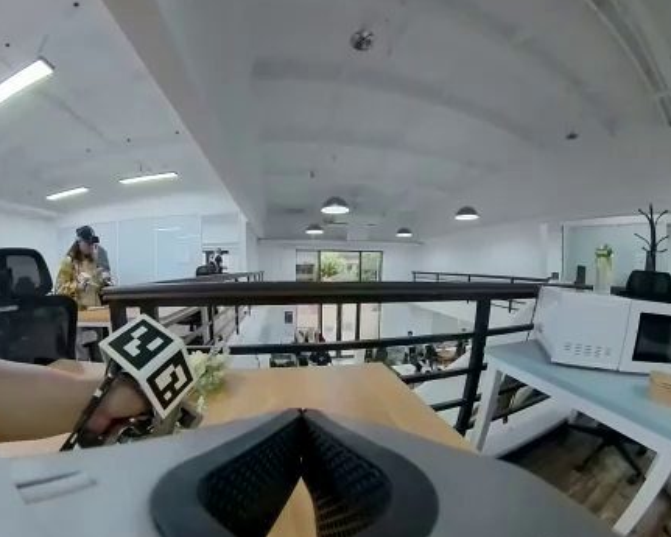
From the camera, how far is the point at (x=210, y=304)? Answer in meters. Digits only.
0.75
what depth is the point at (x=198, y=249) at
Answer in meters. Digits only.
4.79
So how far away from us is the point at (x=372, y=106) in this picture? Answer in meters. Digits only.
3.50
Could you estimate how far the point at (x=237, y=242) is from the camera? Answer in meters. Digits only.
5.23
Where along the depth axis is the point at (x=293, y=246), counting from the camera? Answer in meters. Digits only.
7.40
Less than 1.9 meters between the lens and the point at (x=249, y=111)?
No.
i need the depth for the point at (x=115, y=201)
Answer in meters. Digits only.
4.23
